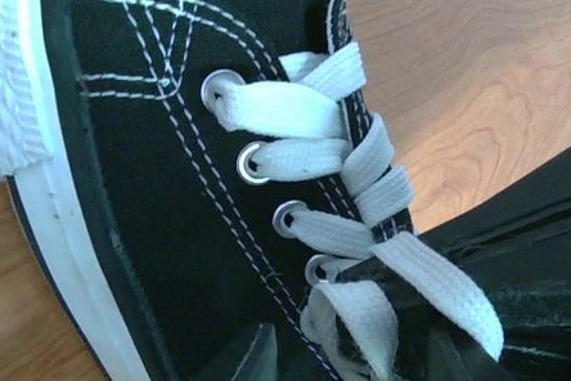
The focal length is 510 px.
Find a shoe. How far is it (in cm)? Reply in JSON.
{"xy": [193, 153], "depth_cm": 10.2}
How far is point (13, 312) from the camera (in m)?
0.10
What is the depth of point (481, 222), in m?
0.10
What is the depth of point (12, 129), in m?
0.09
